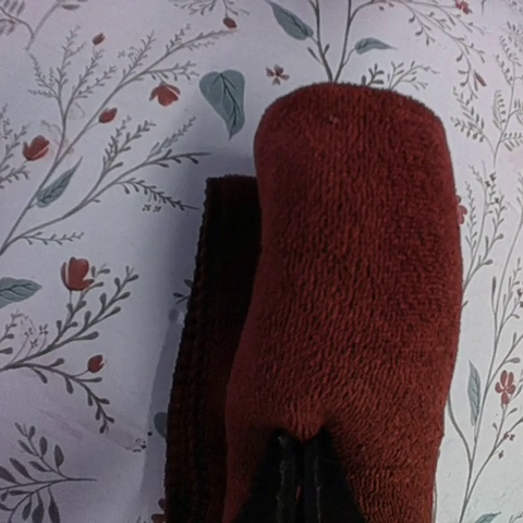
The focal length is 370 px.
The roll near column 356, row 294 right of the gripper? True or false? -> True
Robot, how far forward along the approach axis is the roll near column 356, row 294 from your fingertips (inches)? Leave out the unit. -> 0.3
